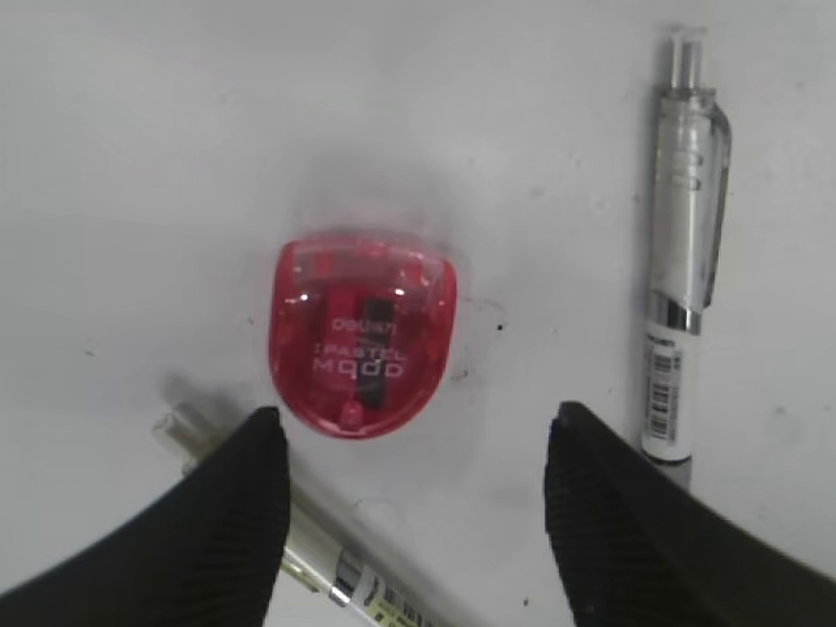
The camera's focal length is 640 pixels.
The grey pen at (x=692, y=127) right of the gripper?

yep

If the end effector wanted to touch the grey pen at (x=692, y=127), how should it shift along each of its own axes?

right by 5.5 cm / up by 5.0 cm / forward by 2.7 cm

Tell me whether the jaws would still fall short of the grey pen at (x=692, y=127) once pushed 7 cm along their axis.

nope

